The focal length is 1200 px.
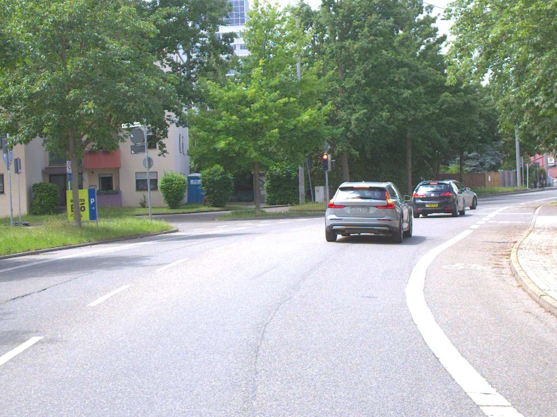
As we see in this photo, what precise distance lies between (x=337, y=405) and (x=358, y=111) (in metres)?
61.6

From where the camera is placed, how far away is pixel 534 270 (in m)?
20.6

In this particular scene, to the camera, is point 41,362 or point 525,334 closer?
point 41,362

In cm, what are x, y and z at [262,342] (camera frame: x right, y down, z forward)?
(-15, 128, 1156)

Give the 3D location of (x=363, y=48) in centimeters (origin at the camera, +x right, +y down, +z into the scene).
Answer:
(489, -914, 6888)

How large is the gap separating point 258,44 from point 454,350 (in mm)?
50762

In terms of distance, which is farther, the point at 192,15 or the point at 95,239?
the point at 192,15

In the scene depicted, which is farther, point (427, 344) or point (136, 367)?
point (427, 344)

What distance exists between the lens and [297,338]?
11985 mm

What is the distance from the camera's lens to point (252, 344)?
1149cm

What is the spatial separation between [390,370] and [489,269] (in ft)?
39.5

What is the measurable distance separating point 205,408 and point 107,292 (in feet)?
29.5

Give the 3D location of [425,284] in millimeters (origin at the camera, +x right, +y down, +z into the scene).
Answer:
(2257, 1155, 18506)

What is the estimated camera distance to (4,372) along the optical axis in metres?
9.89

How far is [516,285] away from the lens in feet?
61.7

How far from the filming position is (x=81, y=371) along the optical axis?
384 inches

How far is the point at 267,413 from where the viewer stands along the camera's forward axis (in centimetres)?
817

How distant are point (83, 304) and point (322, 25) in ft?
206

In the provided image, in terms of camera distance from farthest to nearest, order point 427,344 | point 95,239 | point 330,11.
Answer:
1. point 330,11
2. point 95,239
3. point 427,344

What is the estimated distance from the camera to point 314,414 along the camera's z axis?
8.07 m

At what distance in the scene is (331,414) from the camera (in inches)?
316

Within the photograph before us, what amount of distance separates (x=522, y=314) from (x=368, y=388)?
5.99 m

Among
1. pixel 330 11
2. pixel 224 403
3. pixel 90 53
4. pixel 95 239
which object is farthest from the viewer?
pixel 330 11
